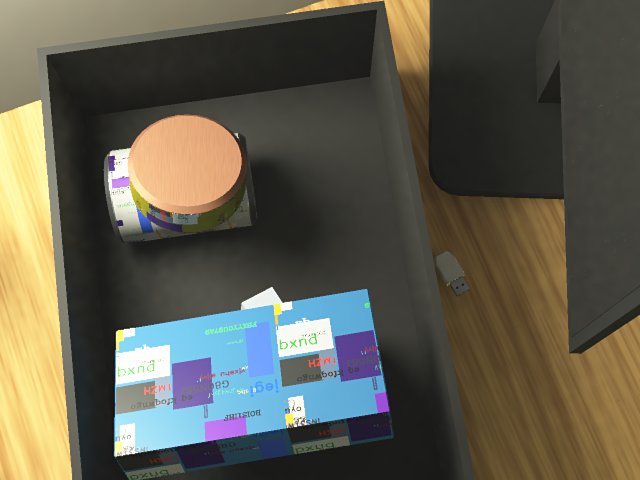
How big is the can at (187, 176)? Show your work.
Real size ≈ 8.7 cm
Endpoints: (187, 115), (187, 232)
Apparent size = 232 - 115 = 117 px
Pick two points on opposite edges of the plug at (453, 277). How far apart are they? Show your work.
Real size ≈ 3.5 cm
Endpoints: (441, 255), (462, 292)
Apparent size = √((462 - 441)² + (292 - 255)²) = 43 px
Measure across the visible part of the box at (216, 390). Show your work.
Real size ≈ 17.7 cm
Endpoints: (115, 407), (381, 363)
Apparent size = √((381 - 115)² + (407 - 363)²) = 270 px
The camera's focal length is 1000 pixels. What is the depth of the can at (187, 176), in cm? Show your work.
Depth = focal length · real size / apparent size = 1000 · 8.7 / 117 = 74.4 cm
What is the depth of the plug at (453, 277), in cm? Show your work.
Depth = focal length · real size / apparent size = 1000 · 3.5 / 43 = 81.4 cm
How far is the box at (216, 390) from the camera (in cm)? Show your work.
Depth = focal length · real size / apparent size = 1000 · 17.7 / 270 = 65.6 cm
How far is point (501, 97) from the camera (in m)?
0.85
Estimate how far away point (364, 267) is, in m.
0.81
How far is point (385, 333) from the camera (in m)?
0.80
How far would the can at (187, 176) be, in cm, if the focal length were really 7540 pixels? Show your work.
Depth = focal length · real size / apparent size = 7540 · 8.7 / 117 = 560.7 cm
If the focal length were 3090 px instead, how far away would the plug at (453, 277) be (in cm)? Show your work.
Depth = focal length · real size / apparent size = 3090 · 3.5 / 43 = 251.5 cm
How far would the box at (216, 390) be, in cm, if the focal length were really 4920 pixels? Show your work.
Depth = focal length · real size / apparent size = 4920 · 17.7 / 270 = 322.5 cm
